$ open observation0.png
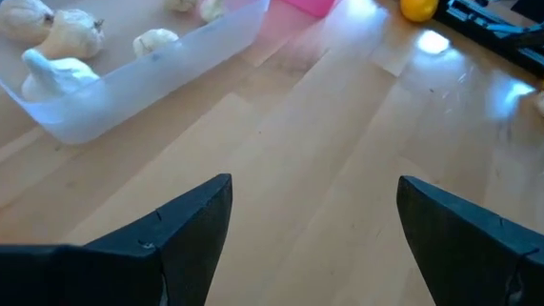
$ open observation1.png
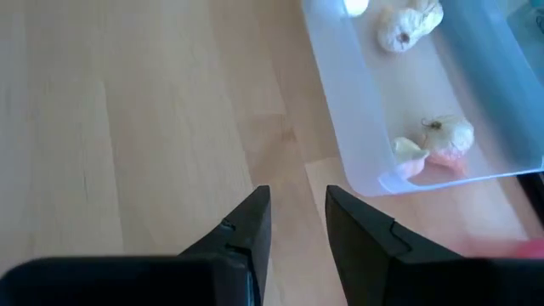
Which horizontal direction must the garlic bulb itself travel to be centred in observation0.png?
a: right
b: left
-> a
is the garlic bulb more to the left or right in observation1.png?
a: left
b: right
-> b
